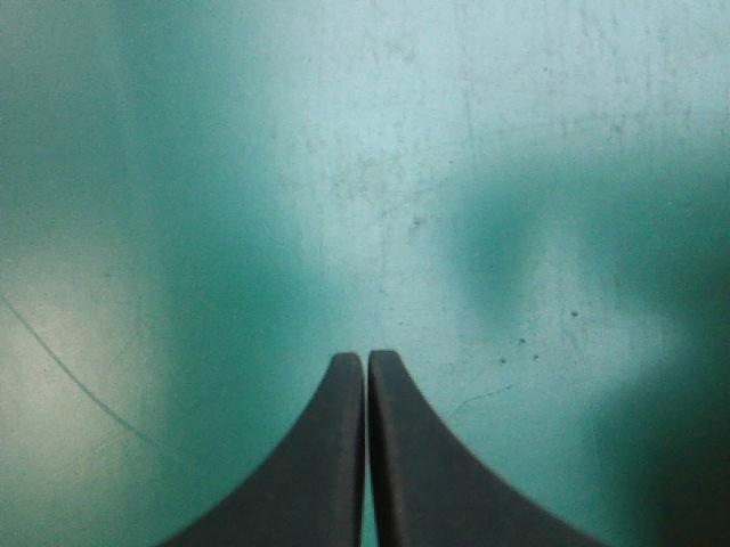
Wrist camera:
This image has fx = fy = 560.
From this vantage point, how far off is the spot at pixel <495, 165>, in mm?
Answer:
275
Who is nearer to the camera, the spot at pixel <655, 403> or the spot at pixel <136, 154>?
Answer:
spot at pixel <136, 154>
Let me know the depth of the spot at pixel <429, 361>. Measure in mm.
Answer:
273
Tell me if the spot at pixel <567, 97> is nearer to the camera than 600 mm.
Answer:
Yep
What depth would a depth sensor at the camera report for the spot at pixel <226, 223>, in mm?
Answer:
257
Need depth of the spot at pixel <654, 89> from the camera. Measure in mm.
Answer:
286
